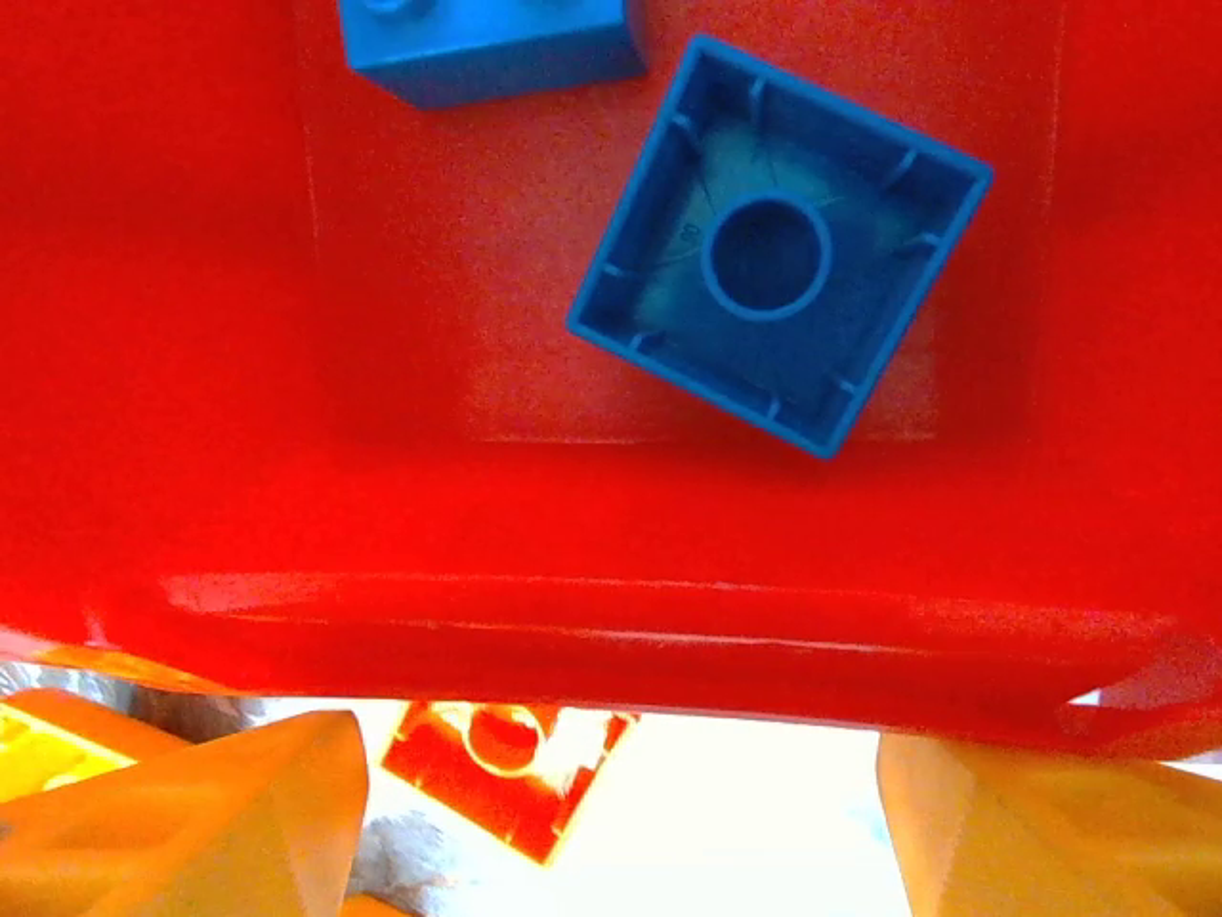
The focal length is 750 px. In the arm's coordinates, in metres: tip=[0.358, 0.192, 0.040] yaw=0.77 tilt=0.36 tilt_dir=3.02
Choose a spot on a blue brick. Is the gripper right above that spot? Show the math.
Blue brick: at (440, 52)
Spot straight below the gripper: (656, 662)
Offset right in the picture ≈ -0.020 m
Offset up in the picture ≈ 0.082 m
Picture right, in the arm's axes = (cos(yaw), sin(yaw)) = (cos(0.77), sin(0.77)) = (0.718, 0.696)
Picture up, in the arm's axes = (-sin(yaw), cos(yaw)) = (-0.696, 0.718)
Move = offset right · picture right + offset up · picture up = -0.020 · (0.718, 0.696) + 0.082 · (-0.696, 0.718) = (-0.071, 0.045) m
New position = tip + move = (0.358, 0.192) + (-0.071, 0.045) = (0.287, 0.237) m
Distance to move = √((-0.071)² + 0.045²) = 0.084 m
Lined up (within 0.02 m)? 0.084 ≥ 0.02, so no
